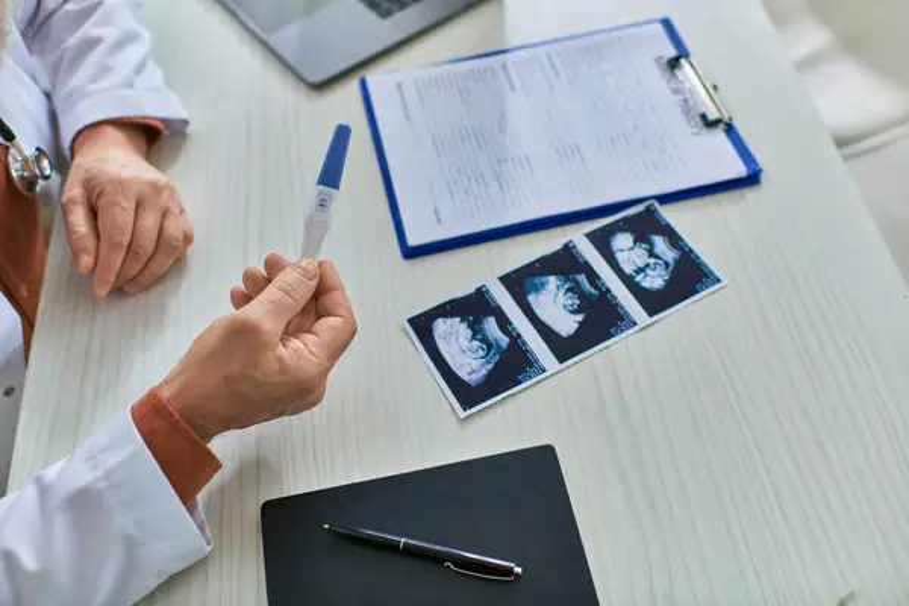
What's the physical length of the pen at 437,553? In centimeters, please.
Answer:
13.9 cm.
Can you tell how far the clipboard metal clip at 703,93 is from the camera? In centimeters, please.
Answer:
106.7 cm.
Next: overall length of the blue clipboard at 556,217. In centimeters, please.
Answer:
29.9 cm.
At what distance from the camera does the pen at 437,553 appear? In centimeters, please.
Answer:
82.6 cm.
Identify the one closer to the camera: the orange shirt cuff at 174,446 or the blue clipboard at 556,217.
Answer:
The orange shirt cuff.
